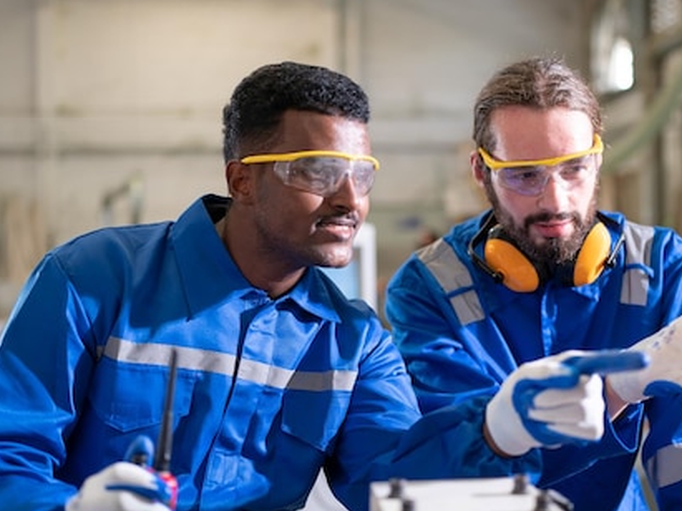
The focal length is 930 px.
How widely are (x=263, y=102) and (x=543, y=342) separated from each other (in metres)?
0.62

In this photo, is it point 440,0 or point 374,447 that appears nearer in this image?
point 374,447

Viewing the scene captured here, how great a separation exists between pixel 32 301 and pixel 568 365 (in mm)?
787

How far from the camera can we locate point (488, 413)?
1.25m

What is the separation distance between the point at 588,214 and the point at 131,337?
0.77 meters

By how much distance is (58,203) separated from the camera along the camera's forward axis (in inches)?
350

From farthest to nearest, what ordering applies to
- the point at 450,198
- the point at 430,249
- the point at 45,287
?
the point at 450,198 → the point at 430,249 → the point at 45,287

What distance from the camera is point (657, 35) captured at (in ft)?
22.5

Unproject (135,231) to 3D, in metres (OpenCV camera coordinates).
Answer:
(-0.34, -0.04, 1.56)

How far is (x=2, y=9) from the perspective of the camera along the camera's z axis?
8.90 m

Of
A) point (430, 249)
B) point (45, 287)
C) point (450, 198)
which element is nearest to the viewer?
point (45, 287)

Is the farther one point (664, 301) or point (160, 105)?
point (160, 105)

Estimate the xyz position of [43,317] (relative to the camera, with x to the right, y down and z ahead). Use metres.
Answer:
(-0.43, 0.09, 1.38)

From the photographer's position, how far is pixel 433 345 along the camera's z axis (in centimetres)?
158

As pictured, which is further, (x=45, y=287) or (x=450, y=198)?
(x=450, y=198)

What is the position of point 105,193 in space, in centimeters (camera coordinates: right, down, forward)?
(-220, -58, 892)

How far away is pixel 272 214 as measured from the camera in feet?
4.83

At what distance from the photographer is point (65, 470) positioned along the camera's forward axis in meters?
1.42

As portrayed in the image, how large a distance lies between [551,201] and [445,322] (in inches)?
11.0

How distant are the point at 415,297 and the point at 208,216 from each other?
1.30 feet

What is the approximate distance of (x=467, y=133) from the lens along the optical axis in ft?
29.2

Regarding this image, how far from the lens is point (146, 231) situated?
5.12ft

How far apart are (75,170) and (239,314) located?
7866 mm
